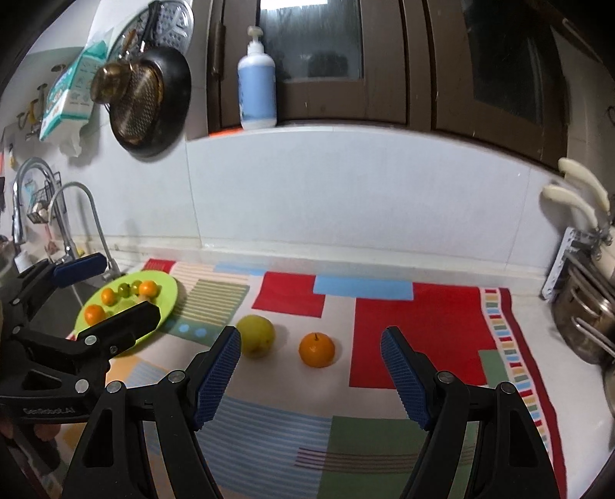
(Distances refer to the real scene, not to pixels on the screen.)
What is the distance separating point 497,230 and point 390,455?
1.222 ft

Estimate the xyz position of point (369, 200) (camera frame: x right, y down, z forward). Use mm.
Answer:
(88, -95, 337)

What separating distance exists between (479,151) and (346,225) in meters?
0.250

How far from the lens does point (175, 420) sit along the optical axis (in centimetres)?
5.1

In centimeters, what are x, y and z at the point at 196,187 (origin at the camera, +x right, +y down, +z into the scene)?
(-20.4, -13.7, 37.5)

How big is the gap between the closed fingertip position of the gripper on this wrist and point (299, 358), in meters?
0.156

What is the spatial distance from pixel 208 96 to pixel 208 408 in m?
0.491

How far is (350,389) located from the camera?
227mm

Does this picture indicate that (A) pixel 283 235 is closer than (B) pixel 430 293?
No

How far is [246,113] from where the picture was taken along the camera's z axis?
305 millimetres

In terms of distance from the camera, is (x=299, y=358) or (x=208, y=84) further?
(x=208, y=84)

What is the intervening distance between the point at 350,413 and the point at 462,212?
1.066 ft

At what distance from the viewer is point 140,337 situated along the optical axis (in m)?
0.099

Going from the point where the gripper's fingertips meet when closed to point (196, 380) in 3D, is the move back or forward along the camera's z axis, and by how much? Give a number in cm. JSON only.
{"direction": "back", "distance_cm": 5.6}

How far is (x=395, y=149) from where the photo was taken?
291mm

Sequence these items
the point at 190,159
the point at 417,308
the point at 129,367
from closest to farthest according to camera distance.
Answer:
the point at 129,367
the point at 417,308
the point at 190,159

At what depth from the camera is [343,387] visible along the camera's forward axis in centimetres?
22.9

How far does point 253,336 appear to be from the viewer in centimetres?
24.7

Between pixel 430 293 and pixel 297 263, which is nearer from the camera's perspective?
pixel 430 293

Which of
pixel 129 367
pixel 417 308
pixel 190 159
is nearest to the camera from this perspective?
pixel 129 367

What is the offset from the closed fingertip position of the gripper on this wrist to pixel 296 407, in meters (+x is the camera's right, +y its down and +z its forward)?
(-0.016, 0.109, 0.080)

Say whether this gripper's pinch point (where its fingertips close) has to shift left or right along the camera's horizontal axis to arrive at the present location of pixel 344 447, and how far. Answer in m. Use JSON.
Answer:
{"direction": "right", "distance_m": 0.030}

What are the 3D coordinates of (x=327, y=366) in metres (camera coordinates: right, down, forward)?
(0.019, 0.118, 0.254)

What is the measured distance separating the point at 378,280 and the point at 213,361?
12.84 inches

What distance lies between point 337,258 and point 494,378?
0.986ft

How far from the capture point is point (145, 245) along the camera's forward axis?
1.500 ft

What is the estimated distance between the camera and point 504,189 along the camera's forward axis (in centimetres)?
27.3
